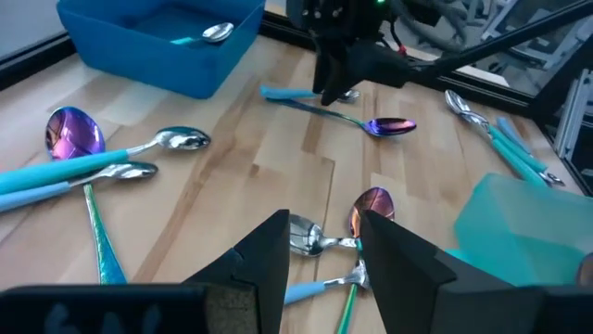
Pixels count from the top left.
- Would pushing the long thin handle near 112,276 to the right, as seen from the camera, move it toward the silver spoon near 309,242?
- Yes.
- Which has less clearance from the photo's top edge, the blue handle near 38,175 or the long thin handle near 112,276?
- The blue handle.
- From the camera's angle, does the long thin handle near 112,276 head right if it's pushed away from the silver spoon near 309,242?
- No.
